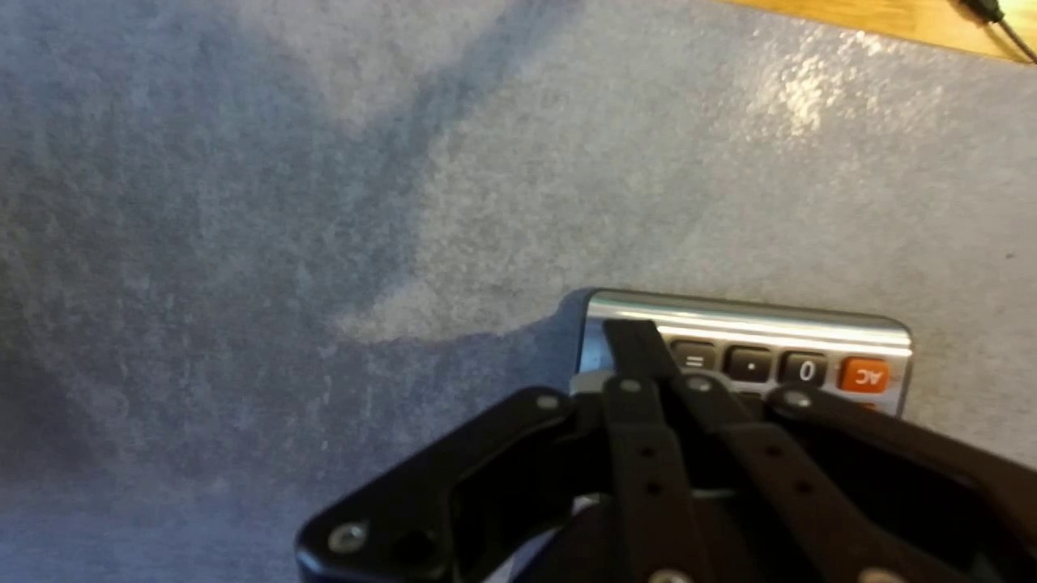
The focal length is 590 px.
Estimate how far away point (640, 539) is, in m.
0.075
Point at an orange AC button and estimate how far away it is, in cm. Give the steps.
Position in the image: (865, 371)
Endpoints: (842, 374), (888, 377)
Size in pixels = √((888 - 842)² + (377 - 374)²) = 46 px
True size ≈ 1.4 cm
Distance = focal length × true size / size in pixels = 590 × 1.4 / 46 = 18.0 cm
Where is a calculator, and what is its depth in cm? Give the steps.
Position in the image: (772, 345)
Endpoints: (582, 324), (910, 369)
Size in pixels = √((910 - 582)² + (369 - 324)²) = 331 px
True size ≈ 10.1 cm
Distance = focal length × true size / size in pixels = 590 × 10.1 / 331 = 18.0 cm
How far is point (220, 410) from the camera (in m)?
0.187
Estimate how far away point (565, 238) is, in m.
0.178
